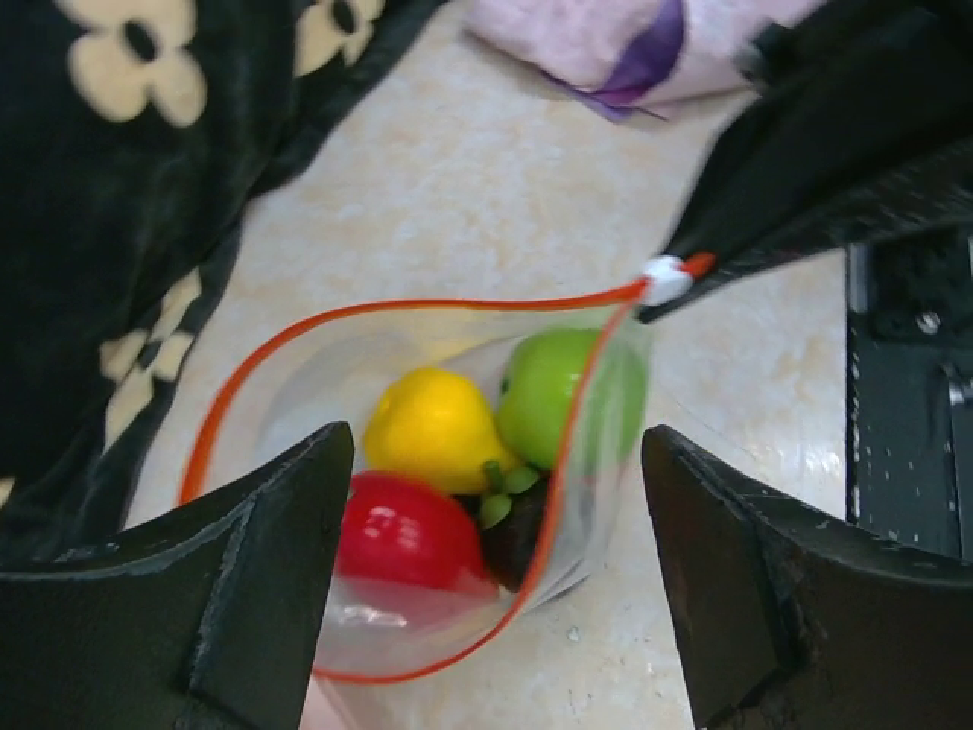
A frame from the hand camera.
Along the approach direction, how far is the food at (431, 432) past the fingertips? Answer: 83 mm
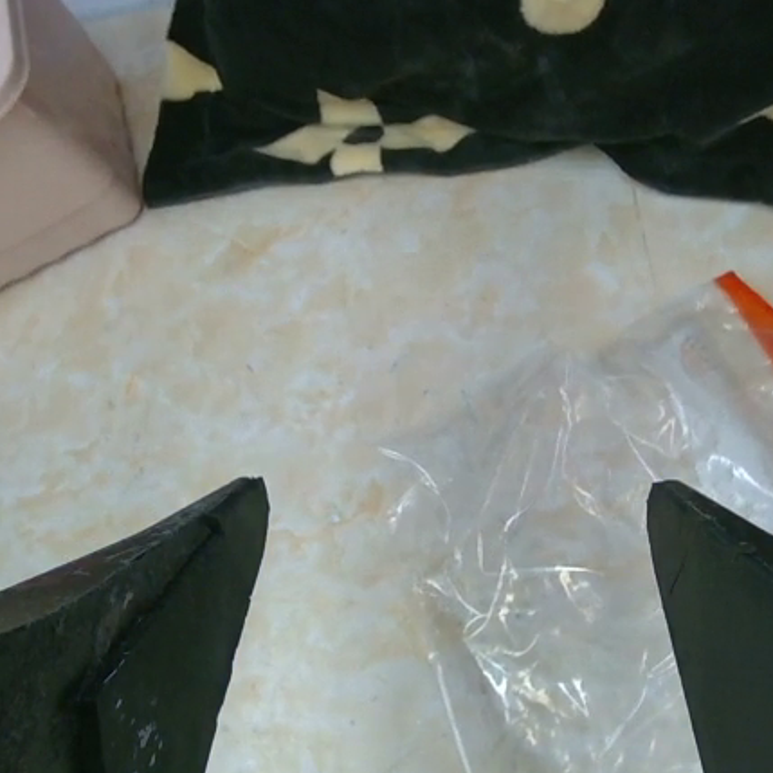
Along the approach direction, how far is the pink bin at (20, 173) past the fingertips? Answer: 310 mm
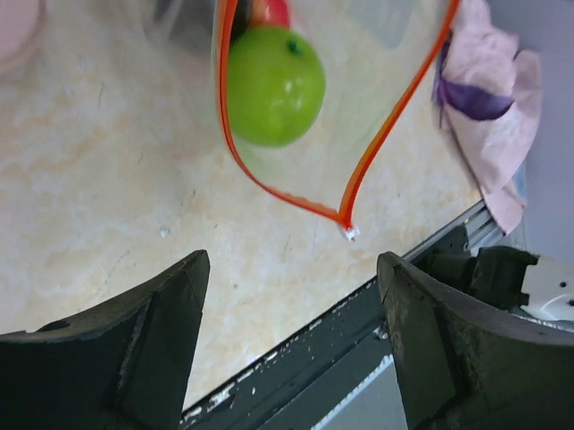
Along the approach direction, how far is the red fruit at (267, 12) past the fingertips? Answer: 183 mm
